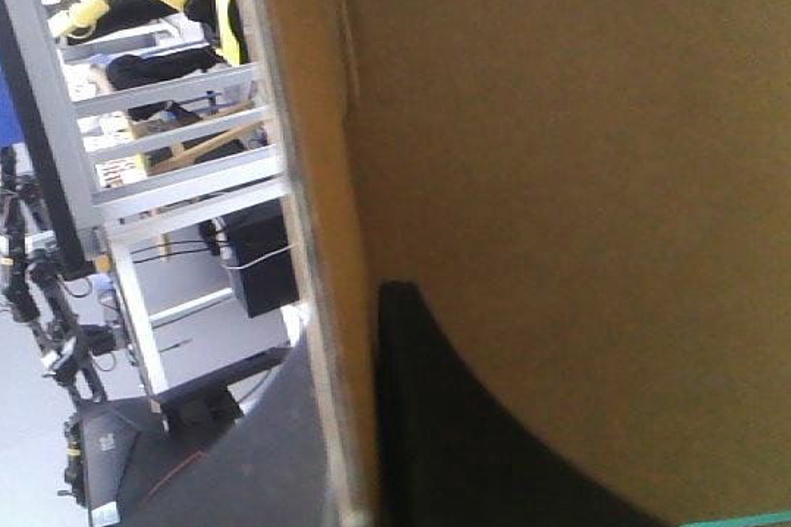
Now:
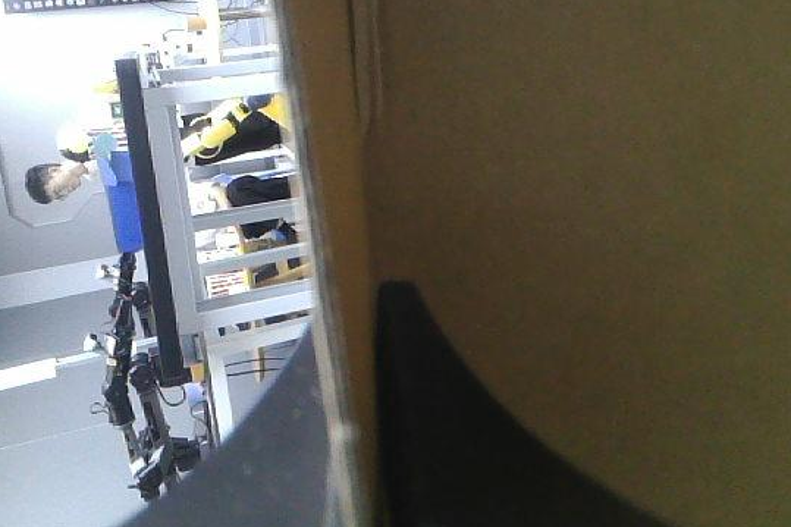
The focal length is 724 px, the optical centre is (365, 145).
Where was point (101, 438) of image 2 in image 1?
[6, 332]
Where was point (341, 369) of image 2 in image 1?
on the gripper
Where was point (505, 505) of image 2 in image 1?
on the gripper
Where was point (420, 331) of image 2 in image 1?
on the gripper
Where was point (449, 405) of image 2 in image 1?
on the gripper
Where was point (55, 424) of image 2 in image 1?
out of view
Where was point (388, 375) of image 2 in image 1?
on the gripper
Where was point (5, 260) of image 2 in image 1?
out of view
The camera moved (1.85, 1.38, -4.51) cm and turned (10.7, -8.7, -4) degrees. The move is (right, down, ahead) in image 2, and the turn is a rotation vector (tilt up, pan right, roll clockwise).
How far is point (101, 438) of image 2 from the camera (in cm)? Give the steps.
Same point in image 1: (6, 332)
Lens distortion: small
Without the rotation = (6, 332) rotated by (-10.7, 8.7, 4) degrees = (100, 445)
Parallax in y = 445 - 438 = 7 px, too small to triangulate
Estimated depth ≈ 312.3 cm
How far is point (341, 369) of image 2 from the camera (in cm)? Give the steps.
Same point in image 1: it moves with the camera, so can't triangulate
Estimated depth ≈ 8.8 cm
